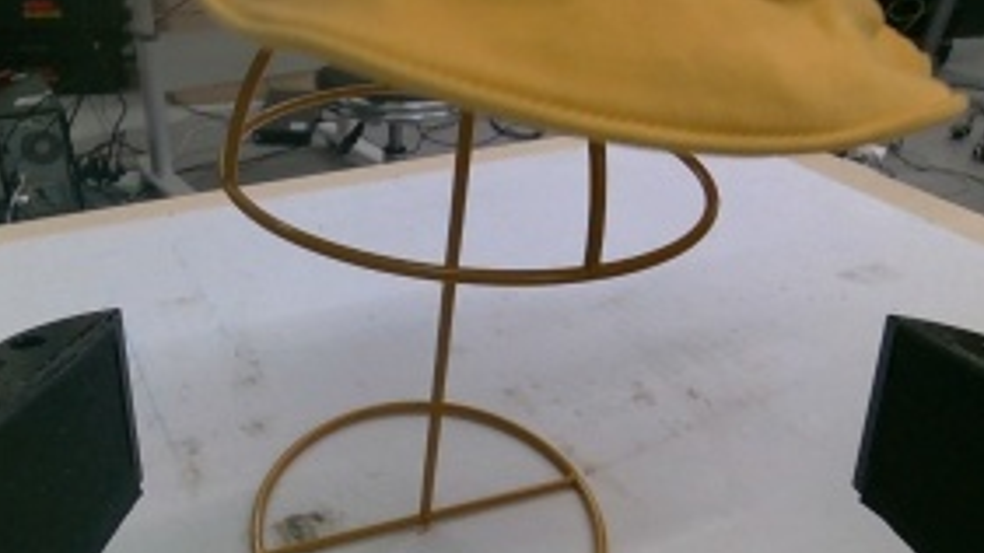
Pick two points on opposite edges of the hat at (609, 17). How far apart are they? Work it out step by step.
Actual size ≈ 15.7 cm
Opposite edges: (218, 17), (880, 17)
Apparent size = 880 - 218 = 662 px
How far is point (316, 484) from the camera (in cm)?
36.9
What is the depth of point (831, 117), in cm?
16.3
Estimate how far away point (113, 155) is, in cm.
219.9
